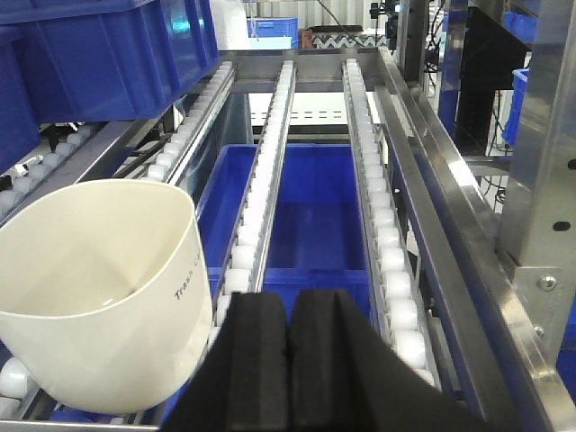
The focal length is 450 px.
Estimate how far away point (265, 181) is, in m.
0.578
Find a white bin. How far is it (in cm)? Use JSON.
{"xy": [99, 287], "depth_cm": 39.3}
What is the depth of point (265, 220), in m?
0.522
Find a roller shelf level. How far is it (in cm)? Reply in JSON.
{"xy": [378, 226], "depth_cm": 46.6}
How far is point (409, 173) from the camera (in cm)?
58.9
